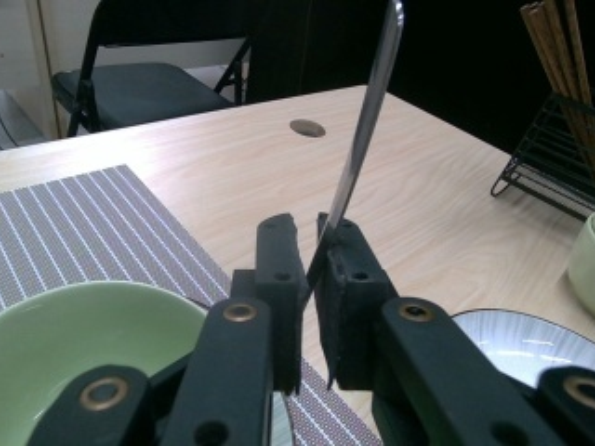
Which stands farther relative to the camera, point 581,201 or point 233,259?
point 581,201

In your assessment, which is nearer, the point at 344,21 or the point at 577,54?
the point at 577,54

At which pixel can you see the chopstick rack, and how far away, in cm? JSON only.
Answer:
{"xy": [586, 155], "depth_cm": 45.2}

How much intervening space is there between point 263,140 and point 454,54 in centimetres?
96.0

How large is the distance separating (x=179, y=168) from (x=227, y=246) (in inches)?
4.76

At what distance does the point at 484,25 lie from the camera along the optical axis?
3.692 ft

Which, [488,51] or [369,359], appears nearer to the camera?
[369,359]

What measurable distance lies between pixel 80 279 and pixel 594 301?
0.413 m

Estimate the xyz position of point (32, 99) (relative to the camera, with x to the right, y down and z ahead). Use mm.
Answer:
(-1004, -469, 1441)

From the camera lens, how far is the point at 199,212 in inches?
14.12

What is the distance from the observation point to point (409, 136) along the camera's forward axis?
0.592 m

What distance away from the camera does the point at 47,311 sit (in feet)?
0.577

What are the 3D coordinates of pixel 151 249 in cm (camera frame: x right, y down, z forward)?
(-11.6, 2.1, 31.0)

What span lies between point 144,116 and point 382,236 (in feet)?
2.420

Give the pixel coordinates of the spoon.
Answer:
(365, 119)

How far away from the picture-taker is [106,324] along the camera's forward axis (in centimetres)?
19.4

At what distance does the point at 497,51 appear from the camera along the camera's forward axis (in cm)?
112.5

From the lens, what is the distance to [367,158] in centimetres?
51.0

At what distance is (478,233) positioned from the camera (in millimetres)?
434
